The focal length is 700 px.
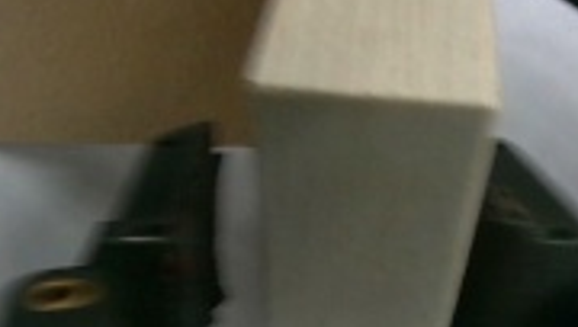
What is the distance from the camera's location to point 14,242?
24.1 centimetres

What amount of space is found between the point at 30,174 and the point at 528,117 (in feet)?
0.919

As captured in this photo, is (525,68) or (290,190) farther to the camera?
(525,68)

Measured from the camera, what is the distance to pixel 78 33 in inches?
9.04

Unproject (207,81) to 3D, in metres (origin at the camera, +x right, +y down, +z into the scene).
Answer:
(-0.027, -0.026, 0.224)

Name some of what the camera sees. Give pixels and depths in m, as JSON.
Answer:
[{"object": "brown cardboard stand", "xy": [94, 56], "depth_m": 0.230}]

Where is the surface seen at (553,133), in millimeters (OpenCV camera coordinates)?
(152, -18, 407)

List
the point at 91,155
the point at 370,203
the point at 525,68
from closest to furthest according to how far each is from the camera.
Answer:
the point at 370,203 < the point at 91,155 < the point at 525,68

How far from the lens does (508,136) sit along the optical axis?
38.8 centimetres

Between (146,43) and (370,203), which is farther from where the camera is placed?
(146,43)

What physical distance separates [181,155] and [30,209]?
0.575ft

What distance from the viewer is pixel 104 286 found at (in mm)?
72

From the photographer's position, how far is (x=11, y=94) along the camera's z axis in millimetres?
240

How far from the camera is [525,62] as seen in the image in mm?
447

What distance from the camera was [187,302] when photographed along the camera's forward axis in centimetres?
8.1

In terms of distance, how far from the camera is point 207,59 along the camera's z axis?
22.4 cm

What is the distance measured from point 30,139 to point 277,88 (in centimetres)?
21.0

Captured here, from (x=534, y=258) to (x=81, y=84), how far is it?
0.188m
